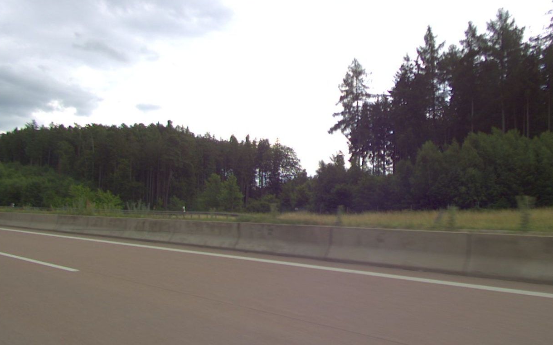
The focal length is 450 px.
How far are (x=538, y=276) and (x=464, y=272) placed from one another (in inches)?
51.5

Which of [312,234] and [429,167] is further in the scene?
[429,167]

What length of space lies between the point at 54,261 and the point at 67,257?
78cm

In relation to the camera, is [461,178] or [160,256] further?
[461,178]

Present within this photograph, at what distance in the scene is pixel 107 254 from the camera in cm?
1312

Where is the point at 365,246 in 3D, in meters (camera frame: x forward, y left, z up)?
(10.25, -2.06, -1.67)

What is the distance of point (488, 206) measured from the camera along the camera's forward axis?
5159 cm

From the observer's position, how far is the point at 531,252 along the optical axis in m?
7.69

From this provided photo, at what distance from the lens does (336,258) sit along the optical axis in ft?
34.8

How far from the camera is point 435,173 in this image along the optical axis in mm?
57507

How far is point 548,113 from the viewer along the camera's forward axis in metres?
69.0

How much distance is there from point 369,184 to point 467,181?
50.0 feet

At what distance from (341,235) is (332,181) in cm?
6002

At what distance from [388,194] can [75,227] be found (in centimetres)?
4853

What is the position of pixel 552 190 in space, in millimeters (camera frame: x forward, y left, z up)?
(47921, -30719, -1980)

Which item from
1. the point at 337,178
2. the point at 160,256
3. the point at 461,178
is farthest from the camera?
the point at 337,178

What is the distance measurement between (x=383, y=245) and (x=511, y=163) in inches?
1926

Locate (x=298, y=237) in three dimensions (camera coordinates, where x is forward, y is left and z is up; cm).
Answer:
(1178, -59, -165)

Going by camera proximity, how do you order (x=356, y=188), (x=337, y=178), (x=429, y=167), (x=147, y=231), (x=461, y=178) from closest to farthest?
(x=147, y=231) < (x=461, y=178) < (x=429, y=167) < (x=356, y=188) < (x=337, y=178)

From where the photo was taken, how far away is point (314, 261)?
35.8 ft

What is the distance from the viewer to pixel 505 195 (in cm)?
5132

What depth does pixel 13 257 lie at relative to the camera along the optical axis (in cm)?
1276

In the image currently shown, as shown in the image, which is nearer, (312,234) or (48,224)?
(312,234)
